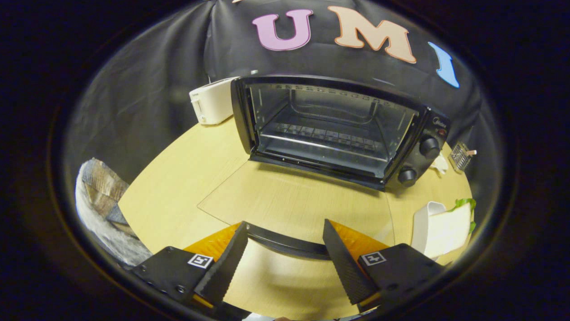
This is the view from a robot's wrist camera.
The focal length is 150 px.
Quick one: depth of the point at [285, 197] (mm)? Approximately 253 mm.
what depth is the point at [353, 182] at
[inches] Approximately 9 in.
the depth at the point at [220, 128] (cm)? Approximately 44 cm.
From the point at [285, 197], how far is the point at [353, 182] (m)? Approximately 0.12 m.
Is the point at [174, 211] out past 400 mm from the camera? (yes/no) No.
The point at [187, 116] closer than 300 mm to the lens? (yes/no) No.
